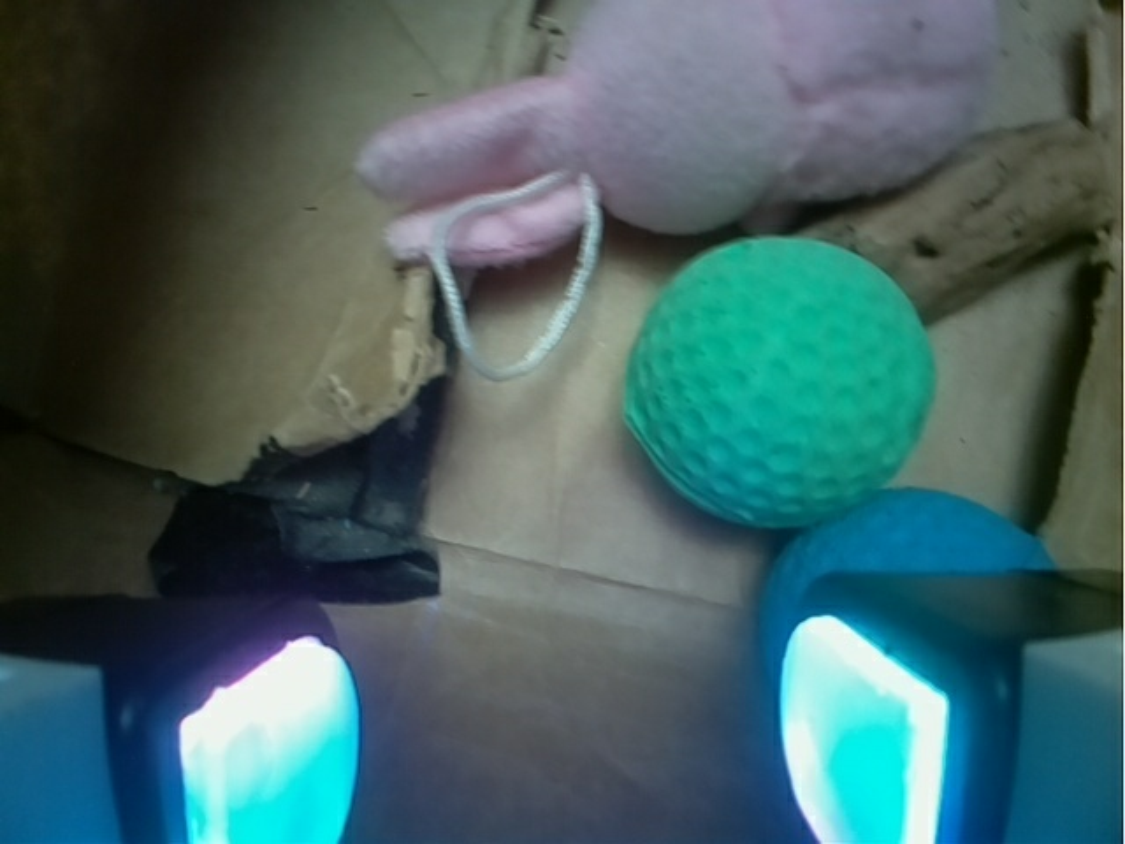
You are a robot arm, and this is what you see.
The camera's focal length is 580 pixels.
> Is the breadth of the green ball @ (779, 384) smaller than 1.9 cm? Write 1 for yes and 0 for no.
0
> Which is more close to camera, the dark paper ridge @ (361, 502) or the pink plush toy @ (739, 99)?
the pink plush toy
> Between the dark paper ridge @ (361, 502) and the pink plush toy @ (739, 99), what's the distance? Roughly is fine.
about 8 cm
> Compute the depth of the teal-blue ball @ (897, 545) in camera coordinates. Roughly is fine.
about 7 cm
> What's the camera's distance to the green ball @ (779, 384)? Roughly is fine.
about 7 cm
